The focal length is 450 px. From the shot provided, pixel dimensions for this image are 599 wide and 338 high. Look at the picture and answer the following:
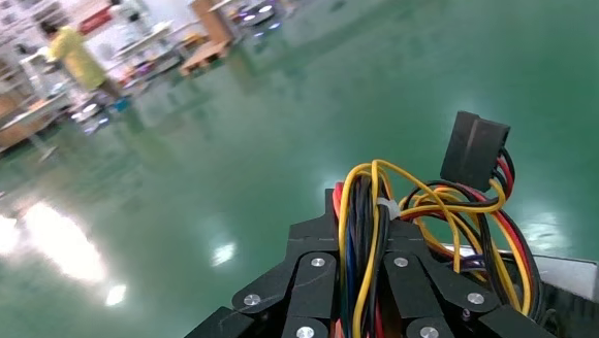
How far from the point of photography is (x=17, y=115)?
250.08 inches

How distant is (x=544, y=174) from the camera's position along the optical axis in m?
2.029

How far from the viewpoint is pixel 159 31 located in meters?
6.567

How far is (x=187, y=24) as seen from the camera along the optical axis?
6607 mm

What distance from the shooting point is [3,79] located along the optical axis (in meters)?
6.186

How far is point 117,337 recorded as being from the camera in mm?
2190

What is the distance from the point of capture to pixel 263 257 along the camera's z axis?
2.218 meters

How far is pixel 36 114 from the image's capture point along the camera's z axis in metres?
6.365
